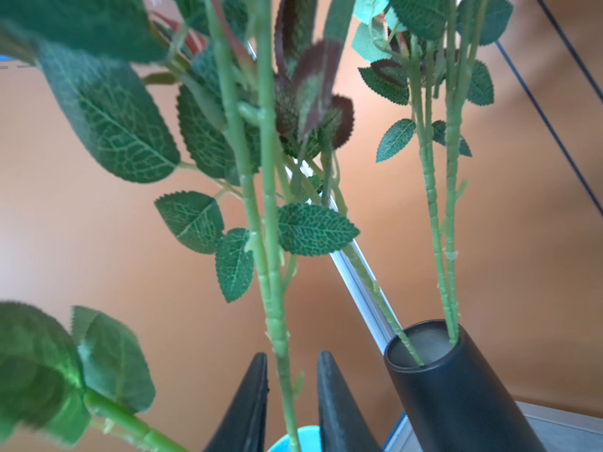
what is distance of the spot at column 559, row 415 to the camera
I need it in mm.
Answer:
roughly 339 millimeters
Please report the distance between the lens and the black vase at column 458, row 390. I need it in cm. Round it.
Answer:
roughly 19 centimeters
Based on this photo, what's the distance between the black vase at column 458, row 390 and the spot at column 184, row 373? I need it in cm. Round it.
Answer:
roughly 34 centimeters
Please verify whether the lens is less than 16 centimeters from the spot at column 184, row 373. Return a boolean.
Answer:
false
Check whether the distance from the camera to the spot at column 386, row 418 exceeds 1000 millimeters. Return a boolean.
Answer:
false
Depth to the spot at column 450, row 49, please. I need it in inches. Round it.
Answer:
roughly 5 inches
